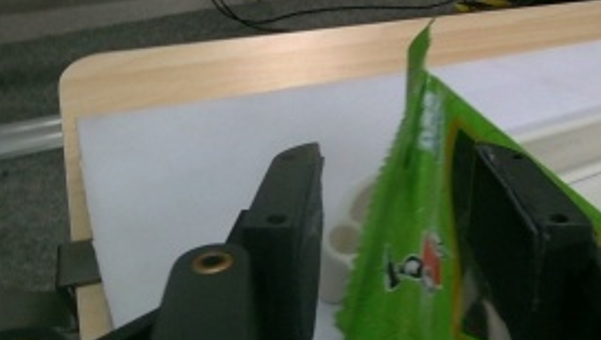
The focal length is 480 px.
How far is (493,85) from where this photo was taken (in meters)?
0.293

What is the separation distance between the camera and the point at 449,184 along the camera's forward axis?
0.321 ft

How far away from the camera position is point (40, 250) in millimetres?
942

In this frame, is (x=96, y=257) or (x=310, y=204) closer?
(x=310, y=204)

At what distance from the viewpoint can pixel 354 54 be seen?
12.86 inches

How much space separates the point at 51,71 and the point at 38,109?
0.125 meters

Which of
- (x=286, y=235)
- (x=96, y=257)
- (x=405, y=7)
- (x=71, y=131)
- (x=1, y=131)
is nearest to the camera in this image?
(x=286, y=235)

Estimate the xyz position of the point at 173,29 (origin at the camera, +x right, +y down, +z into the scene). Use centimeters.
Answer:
(-34.7, -38.9, 135.5)

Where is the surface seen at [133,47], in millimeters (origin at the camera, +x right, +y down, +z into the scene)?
(-431, -322, 1292)

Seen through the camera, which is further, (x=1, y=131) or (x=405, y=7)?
(x=405, y=7)

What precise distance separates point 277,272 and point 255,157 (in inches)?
6.29

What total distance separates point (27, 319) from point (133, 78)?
0.137 meters

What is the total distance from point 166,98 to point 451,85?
0.560 feet

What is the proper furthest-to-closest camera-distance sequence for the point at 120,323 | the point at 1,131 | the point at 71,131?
the point at 1,131
the point at 71,131
the point at 120,323

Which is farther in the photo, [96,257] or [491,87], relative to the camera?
[491,87]

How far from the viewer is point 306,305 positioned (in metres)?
0.080

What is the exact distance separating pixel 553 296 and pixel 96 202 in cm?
18.6

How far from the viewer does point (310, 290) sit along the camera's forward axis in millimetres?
84

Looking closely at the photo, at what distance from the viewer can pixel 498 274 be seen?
0.082 metres

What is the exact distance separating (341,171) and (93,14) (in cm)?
133.3

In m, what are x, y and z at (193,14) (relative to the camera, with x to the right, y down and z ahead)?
(-0.305, -0.451, 1.406)

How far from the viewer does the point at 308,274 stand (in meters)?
0.082

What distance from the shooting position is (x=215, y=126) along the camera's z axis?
0.794ft
